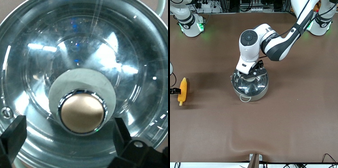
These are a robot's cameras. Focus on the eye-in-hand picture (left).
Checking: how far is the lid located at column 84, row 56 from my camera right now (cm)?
~22.4 cm.

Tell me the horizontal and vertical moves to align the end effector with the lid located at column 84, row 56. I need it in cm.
Right: 1.4 cm, up: 6.5 cm.

